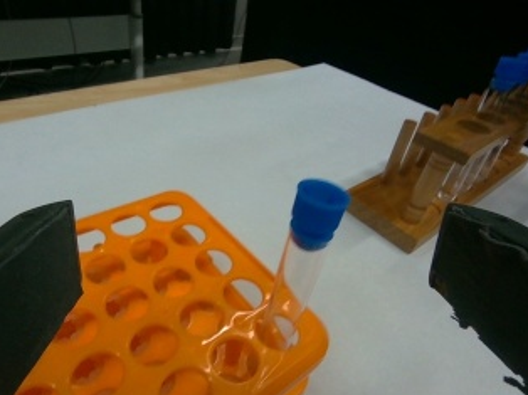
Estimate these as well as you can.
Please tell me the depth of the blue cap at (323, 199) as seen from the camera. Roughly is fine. Around 11 cm.
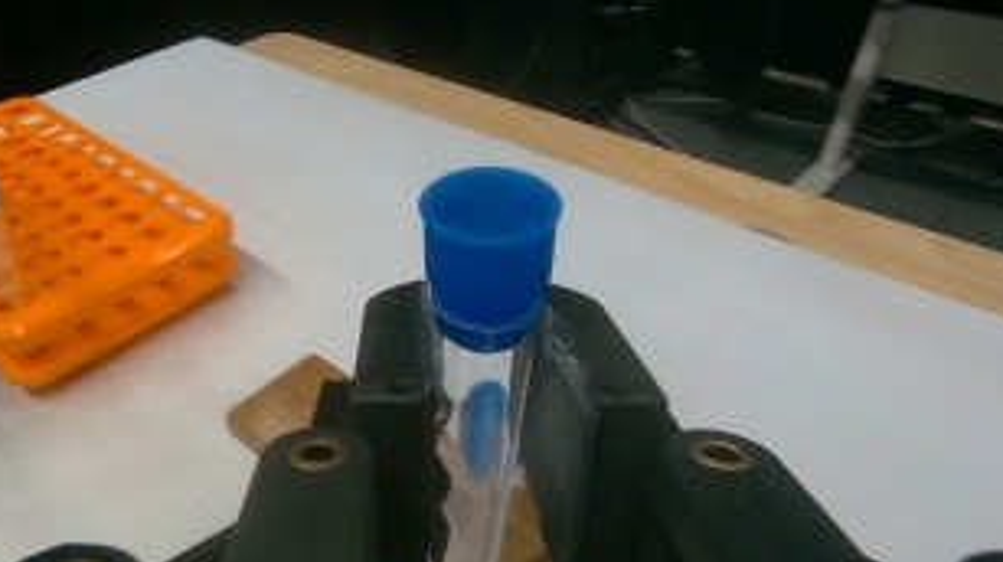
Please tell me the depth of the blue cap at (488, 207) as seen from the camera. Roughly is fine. Around 8 cm.
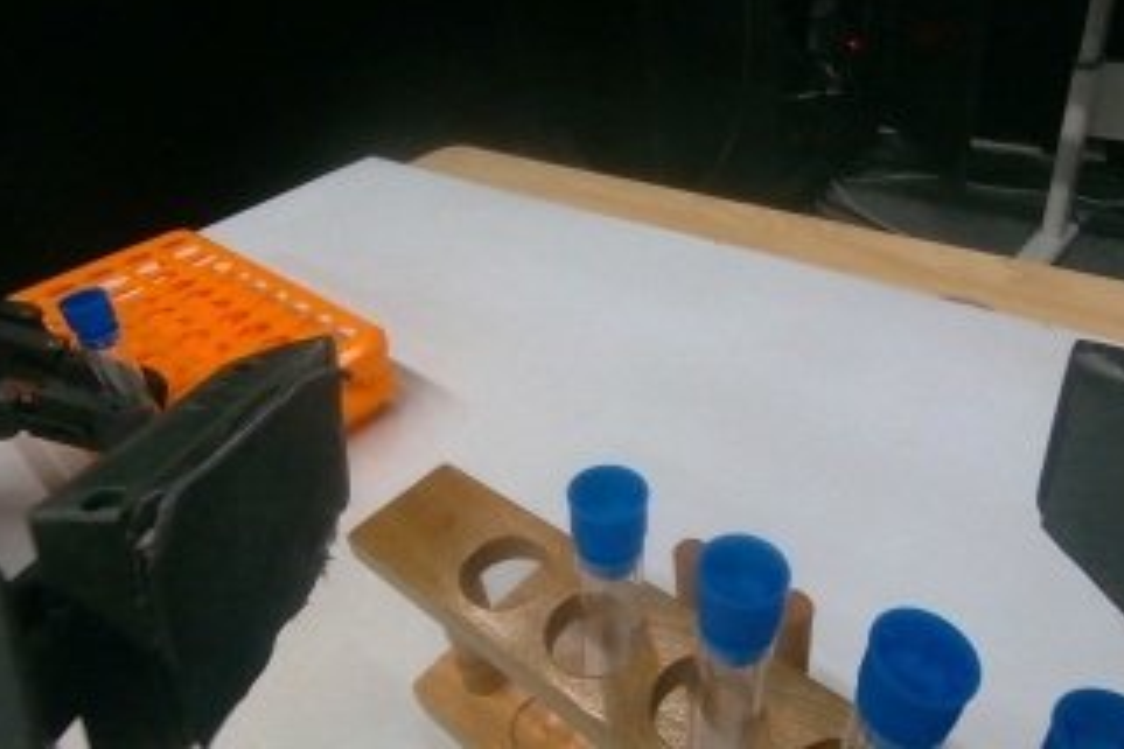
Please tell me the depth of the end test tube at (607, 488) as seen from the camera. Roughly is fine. Around 15 cm.
